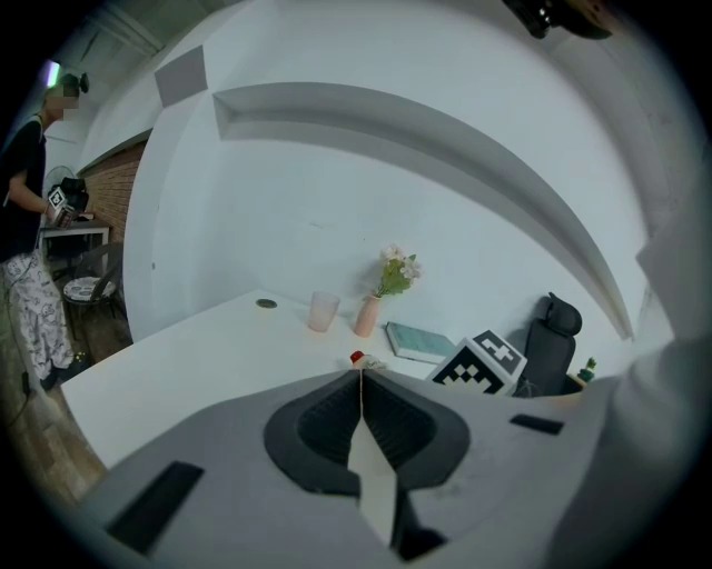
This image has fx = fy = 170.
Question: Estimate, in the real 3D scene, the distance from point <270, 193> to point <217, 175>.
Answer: 12.5 inches

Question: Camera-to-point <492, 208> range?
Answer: 20.2 inches

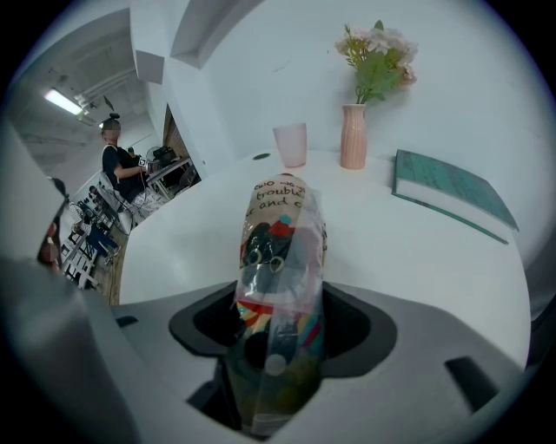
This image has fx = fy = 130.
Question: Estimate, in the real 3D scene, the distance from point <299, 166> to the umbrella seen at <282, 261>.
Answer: 11.0 inches

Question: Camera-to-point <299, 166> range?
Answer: 12.1 inches

